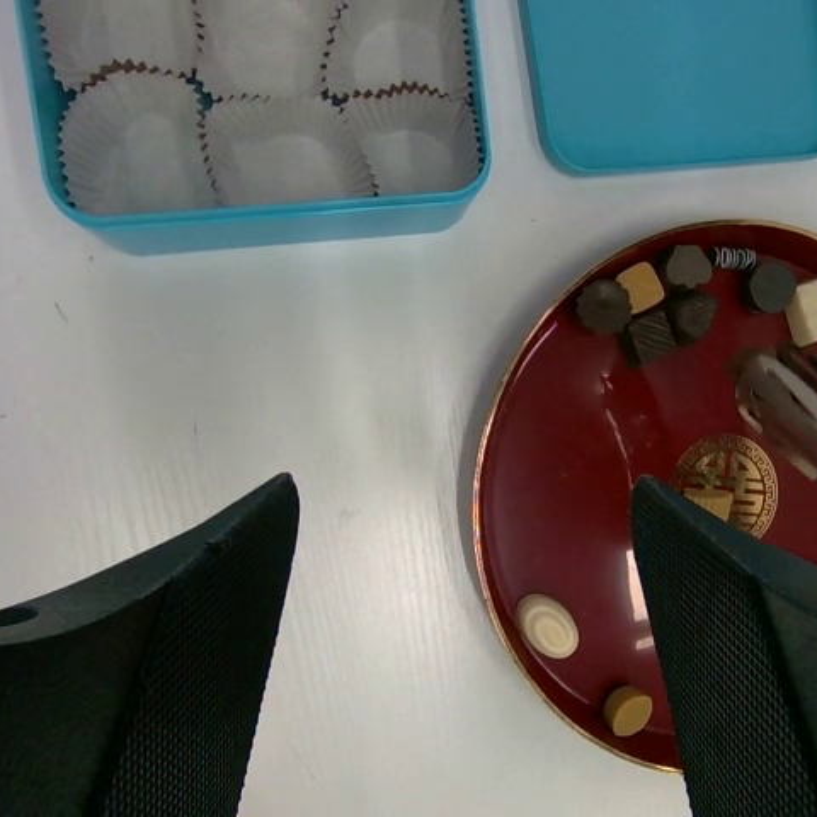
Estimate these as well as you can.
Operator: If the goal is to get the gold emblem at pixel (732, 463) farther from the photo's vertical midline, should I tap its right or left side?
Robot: Left.
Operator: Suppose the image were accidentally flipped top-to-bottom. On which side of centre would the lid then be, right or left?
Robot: Right.
